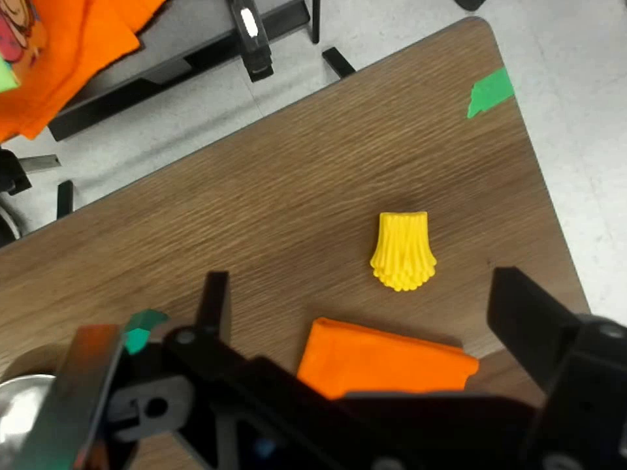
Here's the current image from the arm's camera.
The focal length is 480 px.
From this photo, how wide is the ridged yellow block? (in cm) A rough figure will do.
Approximately 5 centimetres.
Along the viewing direction, how far away is the ridged yellow block? (in cm) A rough figure will do.
Approximately 40 centimetres.
Actual length of the ridged yellow block, please. (in cm) A rough figure will do.
Approximately 7 centimetres.
